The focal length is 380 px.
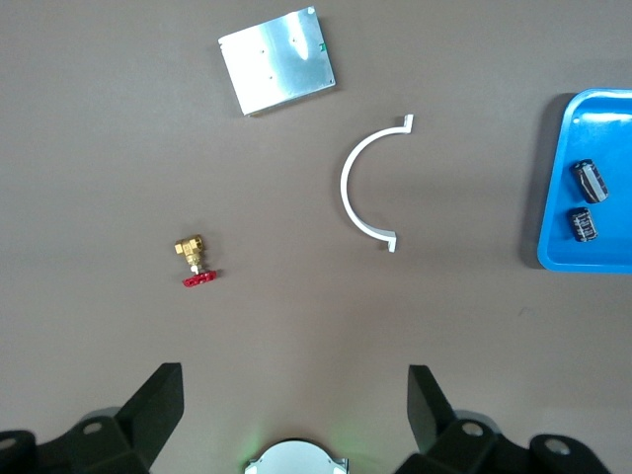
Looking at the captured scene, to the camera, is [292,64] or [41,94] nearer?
[292,64]

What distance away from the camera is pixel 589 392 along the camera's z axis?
2.219 ft

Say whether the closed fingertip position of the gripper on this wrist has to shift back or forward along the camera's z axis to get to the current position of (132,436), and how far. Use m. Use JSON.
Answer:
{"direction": "back", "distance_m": 0.051}

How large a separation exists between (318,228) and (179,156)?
234 millimetres

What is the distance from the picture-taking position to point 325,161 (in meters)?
0.569

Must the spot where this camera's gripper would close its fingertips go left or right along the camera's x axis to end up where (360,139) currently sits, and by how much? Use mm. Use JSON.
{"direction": "right", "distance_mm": 72}

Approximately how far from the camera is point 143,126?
555 millimetres

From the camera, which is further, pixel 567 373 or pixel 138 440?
pixel 567 373

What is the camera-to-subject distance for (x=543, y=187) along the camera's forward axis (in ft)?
1.901

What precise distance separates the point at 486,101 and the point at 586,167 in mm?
169

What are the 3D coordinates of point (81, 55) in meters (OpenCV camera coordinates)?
(-0.332, -0.259, 0.529)

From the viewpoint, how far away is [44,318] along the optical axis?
0.634m

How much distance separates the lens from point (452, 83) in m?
0.540

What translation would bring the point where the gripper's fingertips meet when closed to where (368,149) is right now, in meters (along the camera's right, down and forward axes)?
(0.084, -0.197, 0.400)

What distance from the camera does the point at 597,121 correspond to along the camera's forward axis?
552 mm

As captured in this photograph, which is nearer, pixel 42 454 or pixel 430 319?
pixel 42 454

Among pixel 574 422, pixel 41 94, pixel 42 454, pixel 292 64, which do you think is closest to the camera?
pixel 42 454

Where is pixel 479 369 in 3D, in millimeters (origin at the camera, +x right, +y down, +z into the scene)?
(279, 224, 663)

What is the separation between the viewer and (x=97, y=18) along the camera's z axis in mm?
517

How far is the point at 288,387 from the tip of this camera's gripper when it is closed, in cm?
54.4

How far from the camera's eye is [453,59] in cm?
53.2

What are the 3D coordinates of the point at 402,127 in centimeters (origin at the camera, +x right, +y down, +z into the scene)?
(11.6, -15.8, 53.2)

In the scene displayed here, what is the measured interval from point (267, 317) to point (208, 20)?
1.472 feet

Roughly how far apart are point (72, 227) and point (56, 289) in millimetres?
113

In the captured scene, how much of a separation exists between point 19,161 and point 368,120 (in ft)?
1.716

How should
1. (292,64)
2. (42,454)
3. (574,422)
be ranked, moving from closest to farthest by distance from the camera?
(42,454) < (292,64) < (574,422)

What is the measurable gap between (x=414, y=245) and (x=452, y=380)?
26.1cm
